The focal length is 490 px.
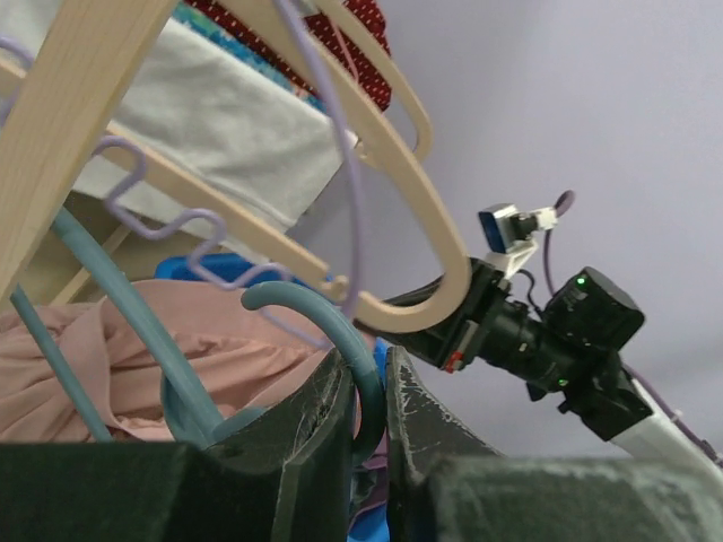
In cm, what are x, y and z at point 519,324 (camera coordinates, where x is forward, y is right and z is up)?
(41.6, 13.9, -4.7)

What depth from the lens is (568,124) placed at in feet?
2.65

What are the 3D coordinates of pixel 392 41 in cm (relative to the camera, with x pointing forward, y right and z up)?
(93.1, 6.2, 44.1)

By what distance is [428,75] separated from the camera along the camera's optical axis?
906 mm

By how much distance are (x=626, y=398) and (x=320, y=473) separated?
43.2cm

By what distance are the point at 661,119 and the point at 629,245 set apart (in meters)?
0.21

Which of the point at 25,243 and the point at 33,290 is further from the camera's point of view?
the point at 33,290

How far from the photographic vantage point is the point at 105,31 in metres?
0.15

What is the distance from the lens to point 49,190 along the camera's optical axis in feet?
0.57

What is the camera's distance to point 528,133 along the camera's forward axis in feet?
2.75

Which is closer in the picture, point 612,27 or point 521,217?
point 521,217

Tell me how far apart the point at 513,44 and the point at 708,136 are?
353 millimetres

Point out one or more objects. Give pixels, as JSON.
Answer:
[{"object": "skirt", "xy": [80, 363]}, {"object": "curved hook", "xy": [295, 306]}]

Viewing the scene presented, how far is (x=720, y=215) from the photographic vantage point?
72.5 centimetres

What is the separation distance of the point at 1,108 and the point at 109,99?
1.074 ft

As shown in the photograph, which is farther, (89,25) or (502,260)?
(502,260)

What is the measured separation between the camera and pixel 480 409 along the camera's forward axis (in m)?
0.88

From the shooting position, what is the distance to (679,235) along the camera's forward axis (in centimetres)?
75.3
